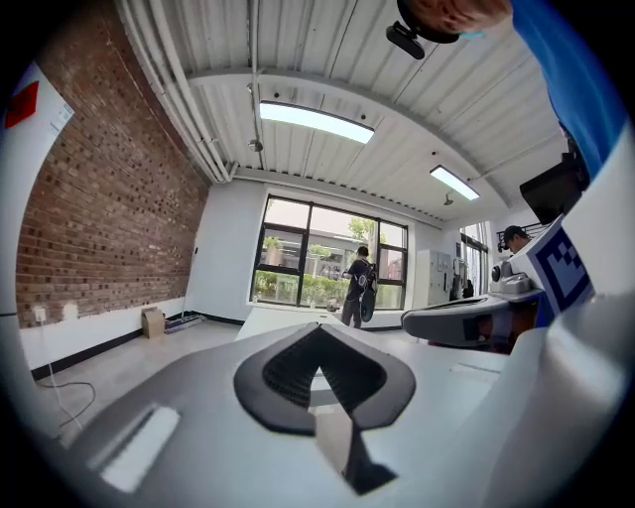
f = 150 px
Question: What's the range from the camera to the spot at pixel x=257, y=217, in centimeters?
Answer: Its depth is about 271.1 centimeters.

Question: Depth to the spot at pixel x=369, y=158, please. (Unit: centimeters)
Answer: Maybe 210.8 centimeters.

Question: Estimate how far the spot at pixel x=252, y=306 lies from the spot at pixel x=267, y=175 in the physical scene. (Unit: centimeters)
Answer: ~251.2 centimeters

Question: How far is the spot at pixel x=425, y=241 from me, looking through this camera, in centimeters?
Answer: Around 344.3 centimeters.

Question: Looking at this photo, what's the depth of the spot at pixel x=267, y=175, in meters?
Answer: Close to 2.702 meters.

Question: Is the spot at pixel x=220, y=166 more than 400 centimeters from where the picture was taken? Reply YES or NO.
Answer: NO

